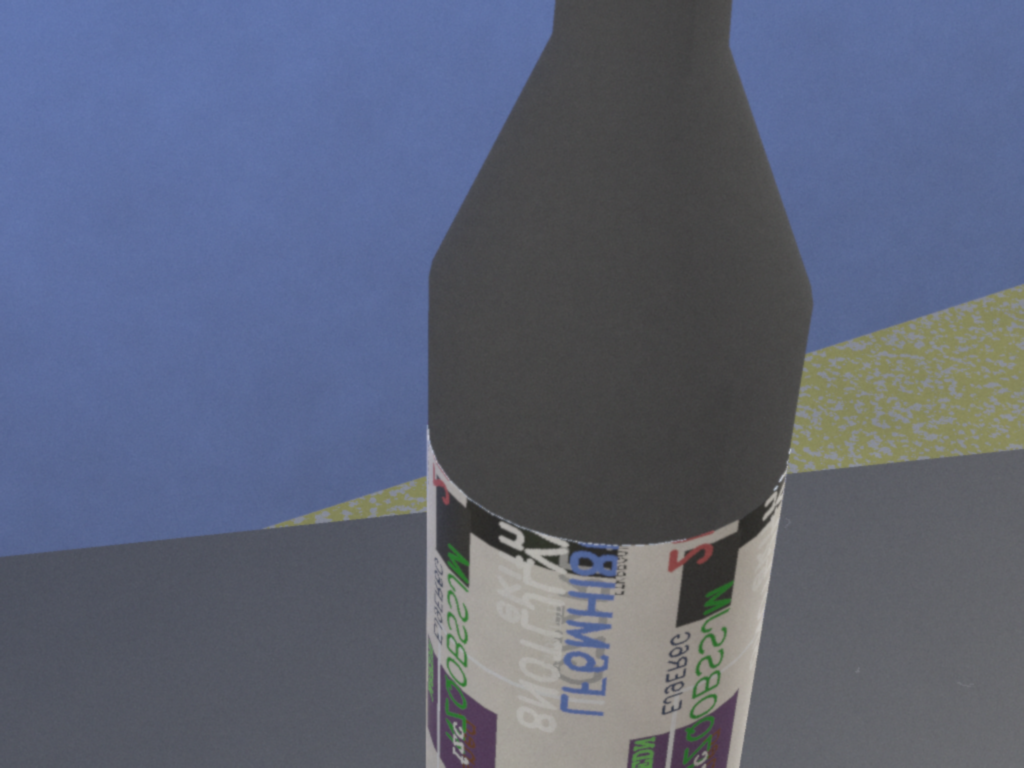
(1) What is the distance between the camera and the spot at pixel column 775, row 140?
Solution: roughly 977 millimetres
(2) What's the camera depth reading for the spot at pixel column 938, row 726?
Solution: roughly 488 millimetres
(3) Is the distance from the camera to the spot at pixel column 510, row 732 smaller than the distance from the camera to the spot at pixel column 622, row 107? Yes or no?
Solution: no
(4) how far the spot at pixel column 924, row 211 from the spot at pixel column 622, row 107
Solution: roughly 830 millimetres
(5) Estimate how far from the lens the spot at pixel column 924, row 211 is.
Solution: roughly 1079 millimetres
(6) Compute the depth of the spot at pixel column 2, row 182 in camera coordinates.
Solution: roughly 745 millimetres
(7) Checking: how far is the spot at pixel column 498, row 296 from my camera right now?
Solution: roughly 305 millimetres
